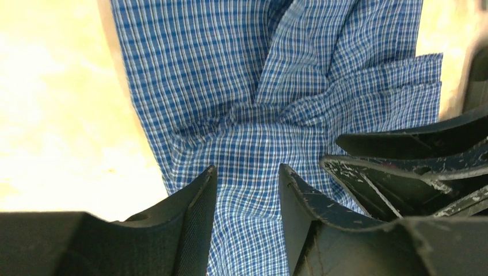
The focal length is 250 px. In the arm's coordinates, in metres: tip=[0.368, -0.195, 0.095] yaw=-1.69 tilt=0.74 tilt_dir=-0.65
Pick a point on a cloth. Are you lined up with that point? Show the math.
Cloth: at (263, 76)
Spot straight below the gripper: (223, 150)
Error right in the picture ≈ 0.039 m
Error up in the picture ≈ 0.055 m
Picture right, in the arm's axes = (cos(yaw), sin(yaw)) = (cos(-1.69), sin(-1.69)) = (-0.119, -0.993)
Picture up, in the arm's axes = (-sin(yaw), cos(yaw)) = (0.993, -0.119)
Move = error right × picture right + error up × picture up = 0.039 × (-0.119, -0.993) + 0.055 × (0.993, -0.119) = (0.050, -0.045) m
New position = tip + move = (0.368, -0.195) + (0.050, -0.045) = (0.418, -0.240) m
Distance to move = √(0.050² + (-0.045)²) = 0.067 m
Lined up (within 0.02 m)? 0.067 ≥ 0.02, so no
